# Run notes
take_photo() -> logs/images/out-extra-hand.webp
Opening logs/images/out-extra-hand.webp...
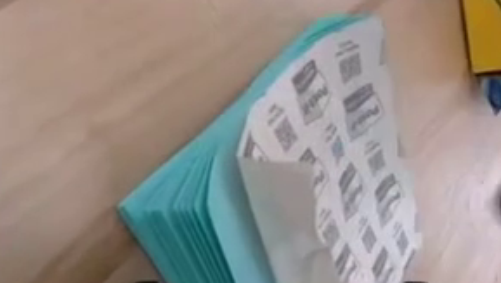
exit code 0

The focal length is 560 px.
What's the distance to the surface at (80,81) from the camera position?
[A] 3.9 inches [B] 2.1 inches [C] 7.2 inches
A
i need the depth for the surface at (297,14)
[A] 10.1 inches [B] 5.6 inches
B
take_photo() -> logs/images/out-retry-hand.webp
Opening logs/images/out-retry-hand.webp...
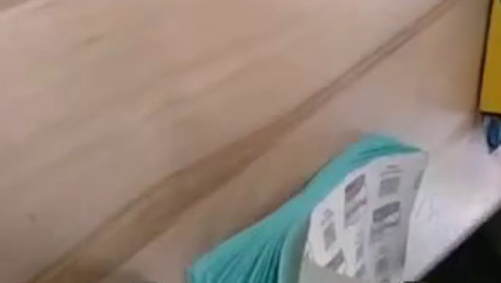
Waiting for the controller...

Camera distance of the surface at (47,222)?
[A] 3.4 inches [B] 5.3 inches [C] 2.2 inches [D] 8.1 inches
A
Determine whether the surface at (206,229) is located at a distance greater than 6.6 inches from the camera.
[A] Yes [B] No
B
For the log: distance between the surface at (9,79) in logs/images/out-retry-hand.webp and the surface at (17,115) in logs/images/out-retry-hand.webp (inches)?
0.2 inches
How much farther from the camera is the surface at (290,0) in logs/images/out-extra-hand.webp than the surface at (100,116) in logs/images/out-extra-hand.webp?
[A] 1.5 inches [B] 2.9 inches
A
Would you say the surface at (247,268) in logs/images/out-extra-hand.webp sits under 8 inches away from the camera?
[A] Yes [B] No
A
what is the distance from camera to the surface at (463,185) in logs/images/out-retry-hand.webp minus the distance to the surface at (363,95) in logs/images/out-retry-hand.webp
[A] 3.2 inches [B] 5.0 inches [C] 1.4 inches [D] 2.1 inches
A
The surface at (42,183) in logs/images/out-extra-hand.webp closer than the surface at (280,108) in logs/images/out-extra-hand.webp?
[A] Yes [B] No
A
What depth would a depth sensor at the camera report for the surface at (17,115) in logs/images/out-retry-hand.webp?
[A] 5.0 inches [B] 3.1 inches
B
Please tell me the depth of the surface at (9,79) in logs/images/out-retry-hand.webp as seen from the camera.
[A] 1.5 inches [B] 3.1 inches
B
